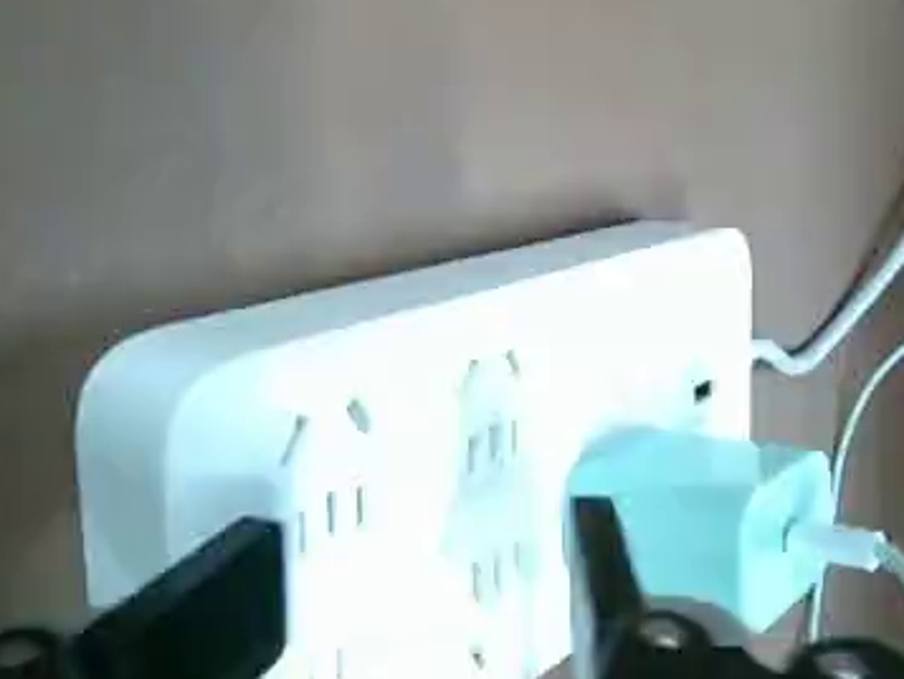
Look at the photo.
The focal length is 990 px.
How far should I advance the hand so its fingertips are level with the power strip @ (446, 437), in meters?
0.028m.
